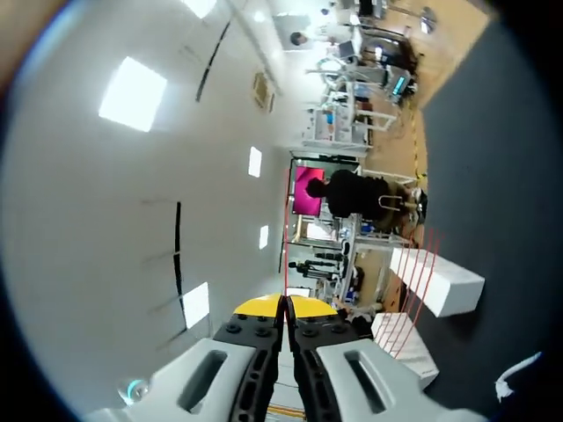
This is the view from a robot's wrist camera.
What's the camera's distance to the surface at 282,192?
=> 6202 millimeters
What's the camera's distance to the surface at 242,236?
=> 3688 millimeters
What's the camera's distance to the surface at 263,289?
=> 5051 millimeters
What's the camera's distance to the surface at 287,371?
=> 2067 millimeters
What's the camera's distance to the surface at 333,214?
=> 1682 millimeters
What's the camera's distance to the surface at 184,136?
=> 1726 millimeters
